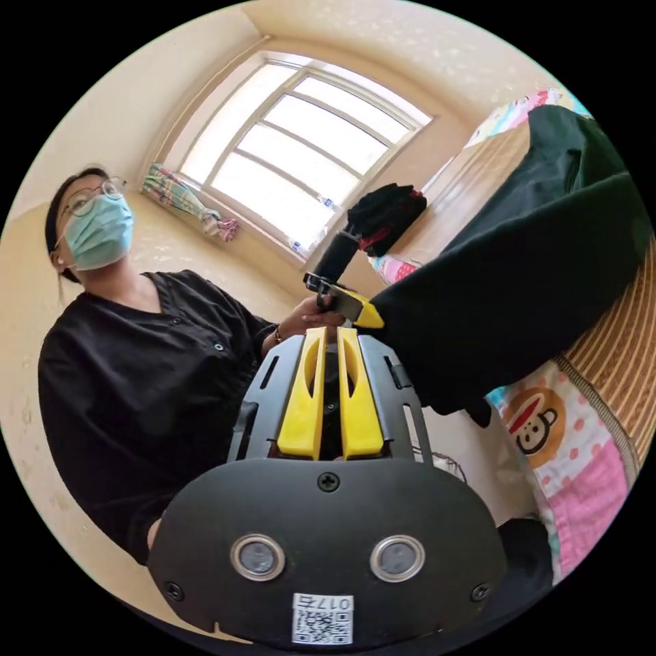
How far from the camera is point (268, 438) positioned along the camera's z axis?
0.061 m

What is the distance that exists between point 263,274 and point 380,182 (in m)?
1.283

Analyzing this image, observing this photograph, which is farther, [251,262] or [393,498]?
[251,262]

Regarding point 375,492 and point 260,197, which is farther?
point 260,197

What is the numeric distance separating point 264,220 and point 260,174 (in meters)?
0.484

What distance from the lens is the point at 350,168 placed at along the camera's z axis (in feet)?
4.220

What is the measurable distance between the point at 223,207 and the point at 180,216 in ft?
1.813

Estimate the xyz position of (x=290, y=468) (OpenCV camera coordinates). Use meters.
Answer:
(-0.010, 0.038, 0.047)

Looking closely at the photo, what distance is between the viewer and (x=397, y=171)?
44.20 inches

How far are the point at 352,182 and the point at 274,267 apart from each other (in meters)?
1.032

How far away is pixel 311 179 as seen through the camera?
1.375 meters

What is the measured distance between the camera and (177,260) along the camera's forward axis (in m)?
1.076

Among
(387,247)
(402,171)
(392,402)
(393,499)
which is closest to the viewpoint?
(393,499)

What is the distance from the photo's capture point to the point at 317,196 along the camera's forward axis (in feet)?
4.697

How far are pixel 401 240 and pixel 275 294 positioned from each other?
3.837 ft

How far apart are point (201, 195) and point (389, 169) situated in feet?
5.665

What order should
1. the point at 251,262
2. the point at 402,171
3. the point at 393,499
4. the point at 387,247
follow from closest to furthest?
the point at 393,499, the point at 387,247, the point at 402,171, the point at 251,262

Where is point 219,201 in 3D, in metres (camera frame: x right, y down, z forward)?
(-1.026, -1.291, 1.418)

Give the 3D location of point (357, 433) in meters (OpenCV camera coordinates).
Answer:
(0.011, 0.035, 0.063)

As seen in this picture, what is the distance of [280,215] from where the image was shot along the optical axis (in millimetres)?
1545

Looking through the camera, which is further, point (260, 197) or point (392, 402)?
point (260, 197)

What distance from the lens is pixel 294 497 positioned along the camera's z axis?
41 millimetres

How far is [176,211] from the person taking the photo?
53.87 inches
